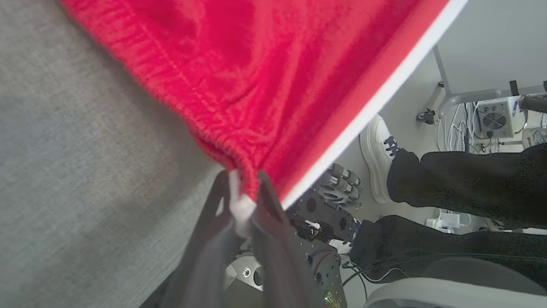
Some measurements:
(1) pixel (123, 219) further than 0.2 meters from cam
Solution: No
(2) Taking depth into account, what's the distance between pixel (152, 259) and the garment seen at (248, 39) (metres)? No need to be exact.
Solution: 0.11 meters
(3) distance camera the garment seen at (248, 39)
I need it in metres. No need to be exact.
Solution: 0.12 meters
